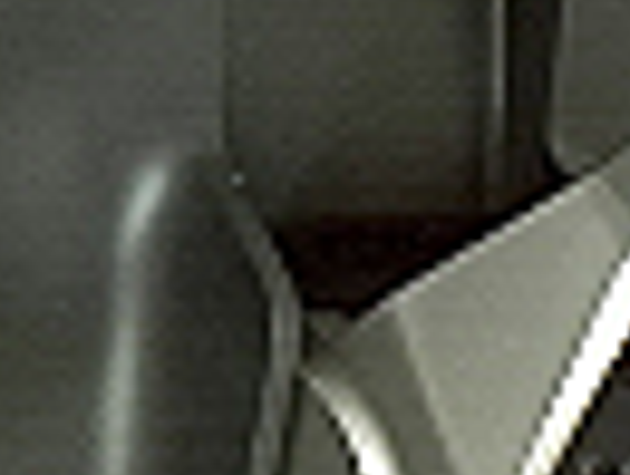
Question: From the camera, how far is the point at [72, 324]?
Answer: 10.1 in

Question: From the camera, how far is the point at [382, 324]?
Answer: 10.3 in

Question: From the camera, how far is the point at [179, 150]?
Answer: 10.8 in

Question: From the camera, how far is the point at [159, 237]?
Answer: 10.5 in

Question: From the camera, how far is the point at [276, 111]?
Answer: 13.6 in

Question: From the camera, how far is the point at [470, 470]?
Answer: 9.4 in

